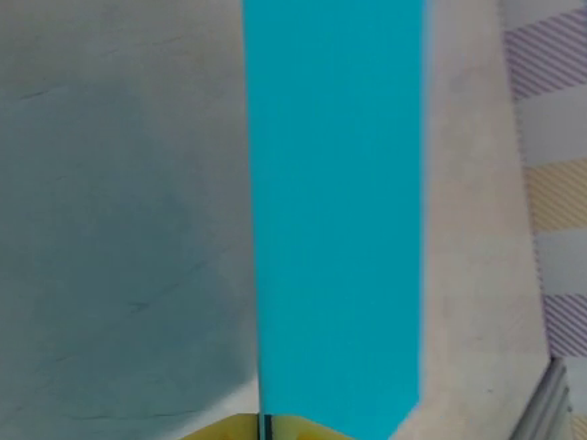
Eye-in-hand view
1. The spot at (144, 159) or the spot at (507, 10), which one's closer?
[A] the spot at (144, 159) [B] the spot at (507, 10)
A
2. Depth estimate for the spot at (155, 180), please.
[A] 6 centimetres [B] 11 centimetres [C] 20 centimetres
C
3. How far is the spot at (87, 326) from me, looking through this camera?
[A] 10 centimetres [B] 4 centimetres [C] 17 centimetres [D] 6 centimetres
C
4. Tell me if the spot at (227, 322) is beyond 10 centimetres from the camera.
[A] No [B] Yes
B
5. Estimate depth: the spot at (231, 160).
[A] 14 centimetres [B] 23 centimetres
B
